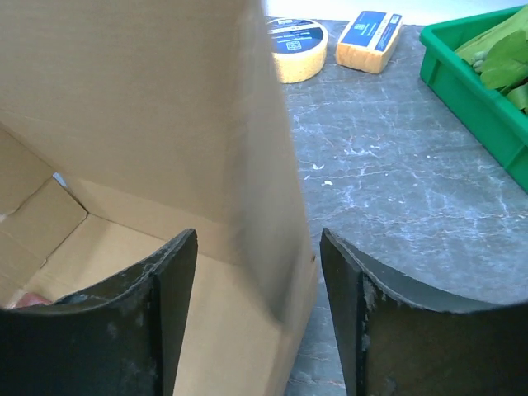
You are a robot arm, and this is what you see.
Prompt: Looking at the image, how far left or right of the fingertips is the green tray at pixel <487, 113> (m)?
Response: 0.237 m right

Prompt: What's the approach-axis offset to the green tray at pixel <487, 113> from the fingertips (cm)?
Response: approx. 19.3 cm

